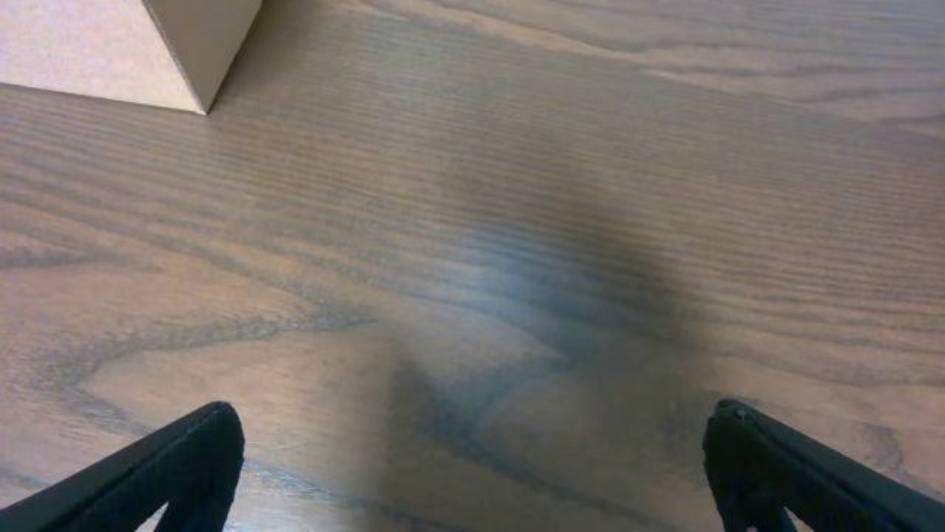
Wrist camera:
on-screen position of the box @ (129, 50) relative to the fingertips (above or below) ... above
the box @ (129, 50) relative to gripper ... 144 millimetres left, then 70 millimetres up, then 147 millimetres forward
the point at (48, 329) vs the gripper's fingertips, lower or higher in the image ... higher
